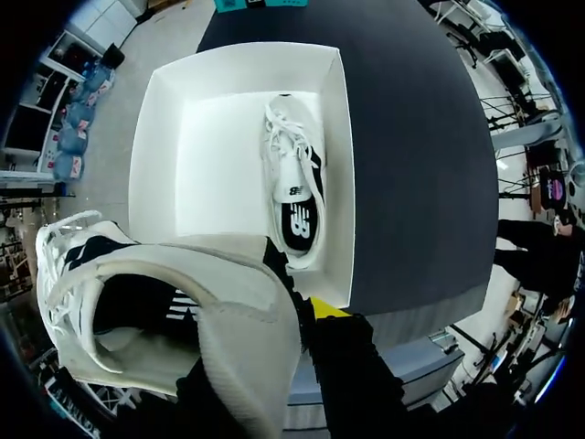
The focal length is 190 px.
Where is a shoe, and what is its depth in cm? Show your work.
Pixel: (293, 165)
Opposite edges: (266, 184), (322, 178)
Span in pixels = sqrt((322 - 266)**2 + (184 - 178)**2) = 56 px
True span ~ 8.4 cm
Distance from the camera = focal length * true span / span in pixels = 190 * 8.4 / 56 = 28.5 cm
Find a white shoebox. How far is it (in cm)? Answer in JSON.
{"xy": [196, 168], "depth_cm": 33.5}
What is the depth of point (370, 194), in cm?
35.6
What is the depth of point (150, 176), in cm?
25.1
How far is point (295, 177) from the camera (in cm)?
27.4
